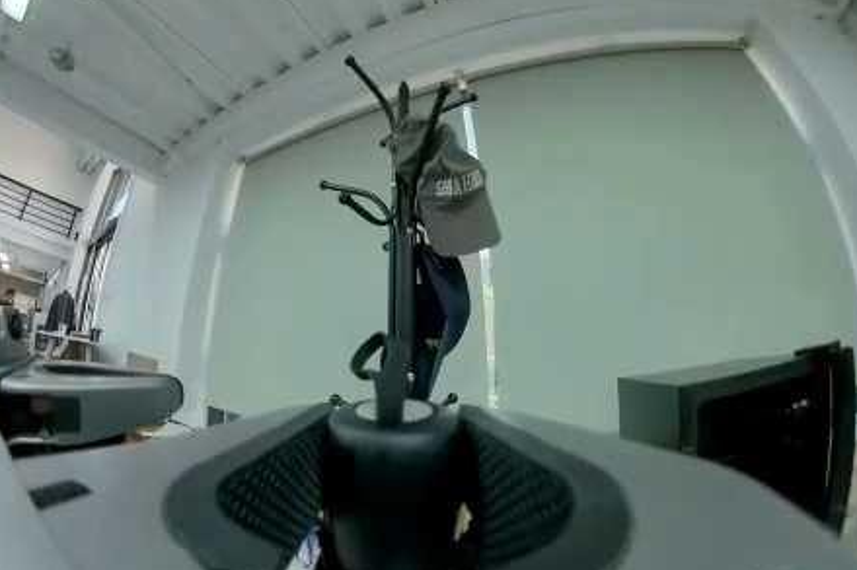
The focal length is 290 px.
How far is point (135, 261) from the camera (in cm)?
211.2
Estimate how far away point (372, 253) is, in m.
1.39
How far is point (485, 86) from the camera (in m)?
1.41
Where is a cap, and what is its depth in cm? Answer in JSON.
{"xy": [458, 214], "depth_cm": 45.6}
